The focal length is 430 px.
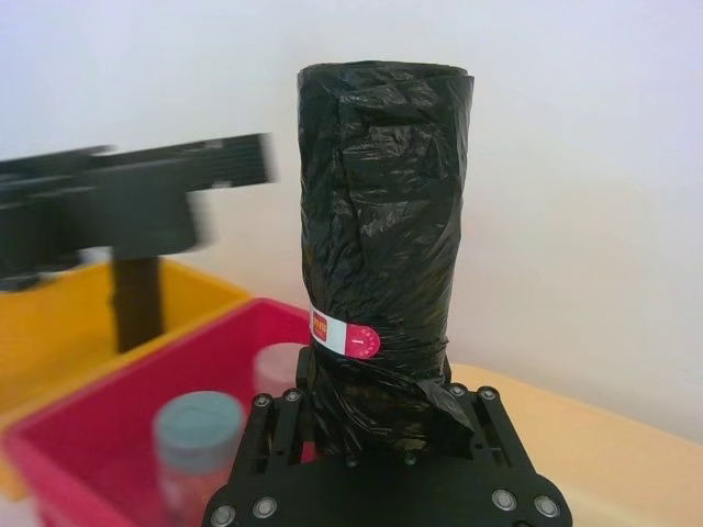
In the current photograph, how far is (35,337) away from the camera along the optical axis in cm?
38.2

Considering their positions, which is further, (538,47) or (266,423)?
(538,47)

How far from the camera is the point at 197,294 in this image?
467 millimetres

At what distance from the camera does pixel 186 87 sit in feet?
1.711

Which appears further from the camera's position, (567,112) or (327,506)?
(567,112)

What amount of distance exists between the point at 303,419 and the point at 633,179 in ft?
1.041

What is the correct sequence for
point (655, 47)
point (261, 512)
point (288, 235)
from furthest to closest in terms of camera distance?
point (288, 235) → point (655, 47) → point (261, 512)

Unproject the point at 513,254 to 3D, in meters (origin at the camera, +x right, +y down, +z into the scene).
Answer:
(0.143, -0.008, 0.386)

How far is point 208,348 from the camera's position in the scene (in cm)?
36.1

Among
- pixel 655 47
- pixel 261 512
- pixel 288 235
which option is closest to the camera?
pixel 261 512

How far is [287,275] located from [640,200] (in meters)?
0.361

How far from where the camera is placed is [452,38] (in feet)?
1.221

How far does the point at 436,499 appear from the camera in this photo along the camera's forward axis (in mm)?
103

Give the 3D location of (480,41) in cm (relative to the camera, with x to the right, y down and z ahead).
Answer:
(10.7, -18.8, 36.1)

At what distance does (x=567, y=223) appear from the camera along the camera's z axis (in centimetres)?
35.7

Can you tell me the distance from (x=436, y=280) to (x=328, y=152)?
4.4 cm

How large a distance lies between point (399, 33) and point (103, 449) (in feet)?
1.359

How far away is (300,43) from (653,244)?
1.211 feet

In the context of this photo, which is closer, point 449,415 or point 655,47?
point 449,415

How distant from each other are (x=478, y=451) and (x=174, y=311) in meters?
0.436

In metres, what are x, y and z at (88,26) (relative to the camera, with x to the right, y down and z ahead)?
(-0.343, -0.307, 0.553)

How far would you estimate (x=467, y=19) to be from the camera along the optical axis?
1.186ft

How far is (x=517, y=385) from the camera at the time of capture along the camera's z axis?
0.336 metres
